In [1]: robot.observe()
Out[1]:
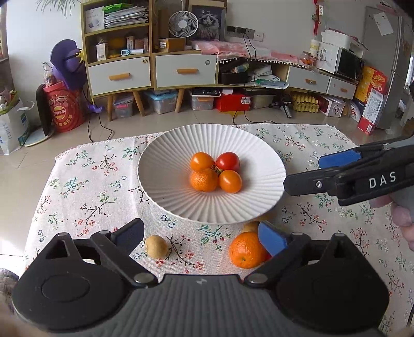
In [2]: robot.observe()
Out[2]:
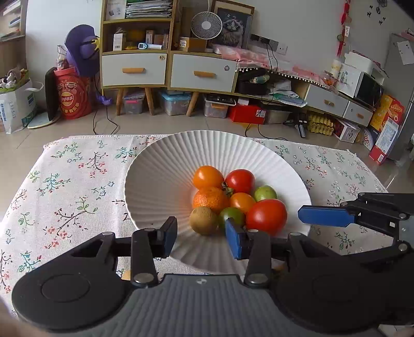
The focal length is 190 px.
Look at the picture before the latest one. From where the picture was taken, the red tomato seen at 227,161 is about 27.7 cm away.
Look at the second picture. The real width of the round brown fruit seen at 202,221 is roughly 2.8 cm.
